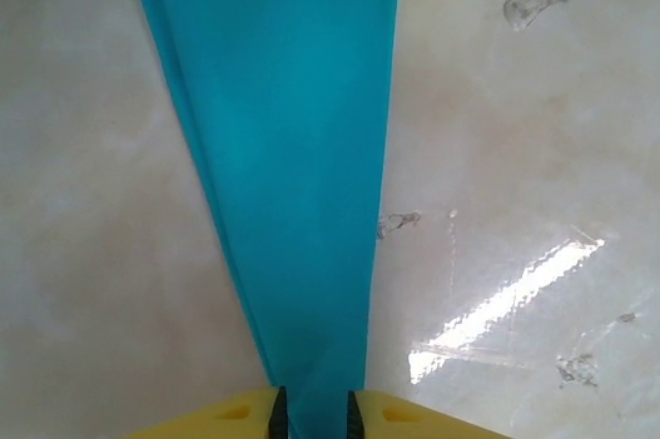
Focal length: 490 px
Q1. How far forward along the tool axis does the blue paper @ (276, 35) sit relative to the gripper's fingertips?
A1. 3.4 centimeters forward.

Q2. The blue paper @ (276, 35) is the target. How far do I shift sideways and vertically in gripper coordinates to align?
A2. 0.8 centimeters left; 6.4 centimeters up.

